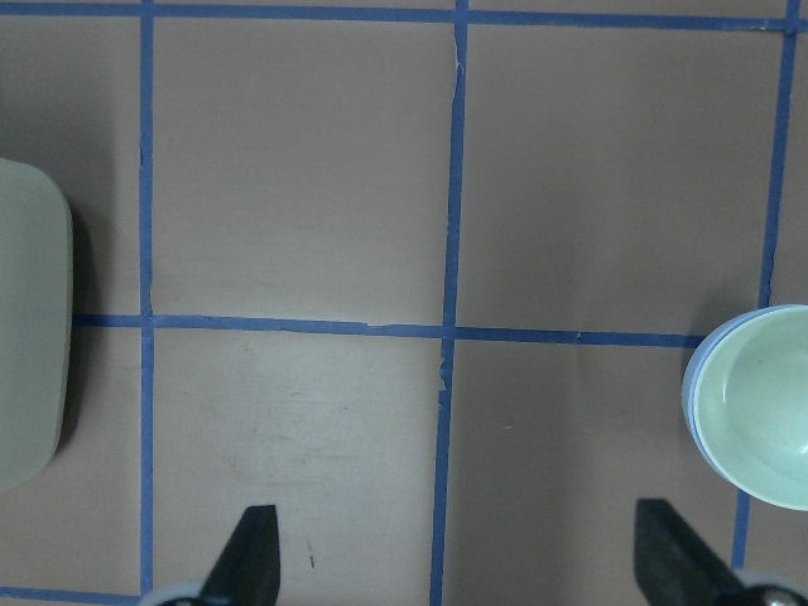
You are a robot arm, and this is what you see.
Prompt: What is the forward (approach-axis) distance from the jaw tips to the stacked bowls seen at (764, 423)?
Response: I'd say 28.4 cm.

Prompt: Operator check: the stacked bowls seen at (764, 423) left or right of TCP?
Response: It's right for the stacked bowls seen at (764, 423).

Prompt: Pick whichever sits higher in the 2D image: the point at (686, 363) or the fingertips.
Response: In the 2D image, the point at (686, 363) appears higher than the fingertips.

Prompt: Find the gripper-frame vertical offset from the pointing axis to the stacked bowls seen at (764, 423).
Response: Move the gripper 6.5 cm down.

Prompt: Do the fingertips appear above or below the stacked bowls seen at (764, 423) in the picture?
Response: The fingertips appear below the stacked bowls seen at (764, 423) in the picture.

